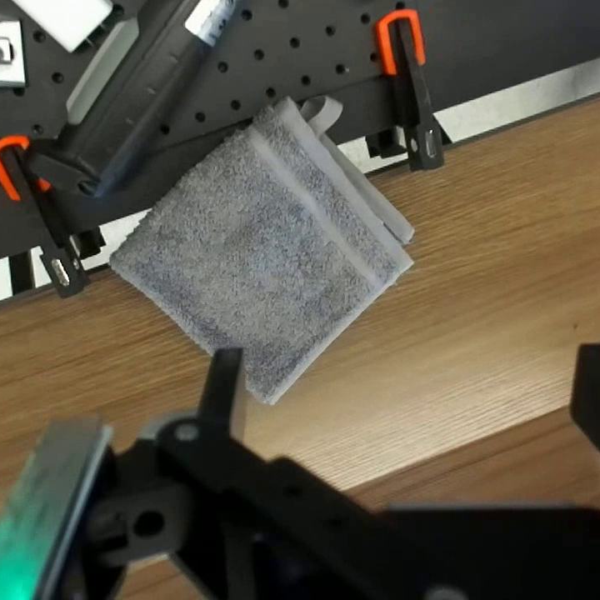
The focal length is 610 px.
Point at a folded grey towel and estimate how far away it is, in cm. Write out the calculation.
Position in the image: (263, 249)
Opposite edges: (185, 333), (353, 165)
Apparent size = √((353 − 185)² + (333 − 165)²) = 238 px
True size ≈ 18.2 cm
Depth = focal length × true size / apparent size = 610 × 18.2 / 238 = 46.6 cm
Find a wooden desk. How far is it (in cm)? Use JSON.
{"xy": [517, 226], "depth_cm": 51.2}
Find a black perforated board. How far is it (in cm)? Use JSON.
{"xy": [317, 55], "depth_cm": 42.1}
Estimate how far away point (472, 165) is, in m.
0.49
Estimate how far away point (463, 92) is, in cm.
45.5
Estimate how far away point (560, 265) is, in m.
0.53
